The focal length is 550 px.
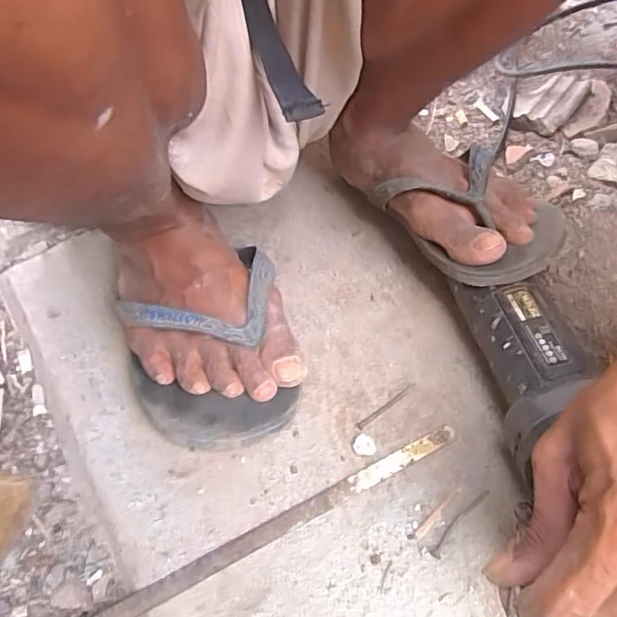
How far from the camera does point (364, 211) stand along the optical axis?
0.507 metres

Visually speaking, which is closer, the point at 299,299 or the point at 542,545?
the point at 542,545

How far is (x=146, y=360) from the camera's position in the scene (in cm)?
40.4

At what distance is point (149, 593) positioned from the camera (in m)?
0.327

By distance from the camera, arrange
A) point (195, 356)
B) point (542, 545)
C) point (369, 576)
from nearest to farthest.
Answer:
point (542, 545), point (369, 576), point (195, 356)

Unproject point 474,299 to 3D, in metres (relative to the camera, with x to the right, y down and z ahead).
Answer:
(0.116, -0.006, 0.361)

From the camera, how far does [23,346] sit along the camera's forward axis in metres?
0.490

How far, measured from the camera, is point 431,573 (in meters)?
0.303

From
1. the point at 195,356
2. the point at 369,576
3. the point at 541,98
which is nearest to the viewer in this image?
the point at 369,576

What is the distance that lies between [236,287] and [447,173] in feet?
0.587

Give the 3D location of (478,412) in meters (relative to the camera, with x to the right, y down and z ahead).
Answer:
(0.118, 0.071, 0.359)

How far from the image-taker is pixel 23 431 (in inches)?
17.29

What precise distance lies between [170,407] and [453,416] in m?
0.193

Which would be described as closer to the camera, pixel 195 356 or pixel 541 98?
pixel 195 356

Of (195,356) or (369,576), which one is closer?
(369,576)

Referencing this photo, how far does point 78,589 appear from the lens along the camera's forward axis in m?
0.347

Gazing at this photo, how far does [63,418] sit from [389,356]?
0.776 feet

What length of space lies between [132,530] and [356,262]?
0.256m

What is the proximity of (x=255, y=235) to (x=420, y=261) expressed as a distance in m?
0.153

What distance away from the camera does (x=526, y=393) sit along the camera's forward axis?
30.0 cm

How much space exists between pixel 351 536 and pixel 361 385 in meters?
0.105

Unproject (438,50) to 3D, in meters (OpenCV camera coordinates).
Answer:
(0.070, -0.134, 0.279)

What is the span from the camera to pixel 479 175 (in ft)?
1.260
